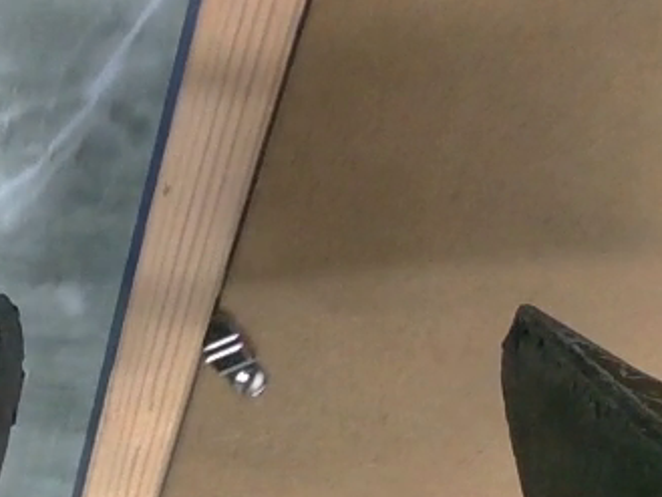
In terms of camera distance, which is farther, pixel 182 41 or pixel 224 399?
pixel 224 399

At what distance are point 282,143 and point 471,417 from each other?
0.08 m

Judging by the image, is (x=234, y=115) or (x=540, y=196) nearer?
(x=234, y=115)

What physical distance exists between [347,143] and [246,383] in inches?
2.26

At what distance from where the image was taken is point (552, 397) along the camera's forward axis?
12.0 cm

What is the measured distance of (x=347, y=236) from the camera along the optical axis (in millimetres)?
167

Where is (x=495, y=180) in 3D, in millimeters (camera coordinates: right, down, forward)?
(31, -13, 165)

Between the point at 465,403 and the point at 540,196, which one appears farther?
the point at 465,403

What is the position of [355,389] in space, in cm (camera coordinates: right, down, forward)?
(0.5, 3.0, 18.8)

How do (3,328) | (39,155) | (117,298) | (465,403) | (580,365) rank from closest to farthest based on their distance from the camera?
1. (580,365)
2. (3,328)
3. (39,155)
4. (117,298)
5. (465,403)

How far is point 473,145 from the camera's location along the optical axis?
0.16m

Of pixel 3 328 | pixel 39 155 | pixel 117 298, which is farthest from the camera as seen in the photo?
pixel 117 298

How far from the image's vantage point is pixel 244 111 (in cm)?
13.7

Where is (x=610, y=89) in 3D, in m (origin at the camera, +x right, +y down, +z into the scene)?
(0.051, -0.029, 0.159)

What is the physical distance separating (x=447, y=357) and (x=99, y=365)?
7.4 cm

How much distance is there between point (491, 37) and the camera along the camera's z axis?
0.490ft

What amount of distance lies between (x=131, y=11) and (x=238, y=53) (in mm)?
24

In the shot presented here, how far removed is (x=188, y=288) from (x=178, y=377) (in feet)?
0.07

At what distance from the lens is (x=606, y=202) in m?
0.17

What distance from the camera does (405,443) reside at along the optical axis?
0.655 ft

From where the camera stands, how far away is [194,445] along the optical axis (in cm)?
18.9

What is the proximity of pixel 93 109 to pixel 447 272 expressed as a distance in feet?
0.25

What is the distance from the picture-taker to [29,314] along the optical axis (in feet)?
0.57
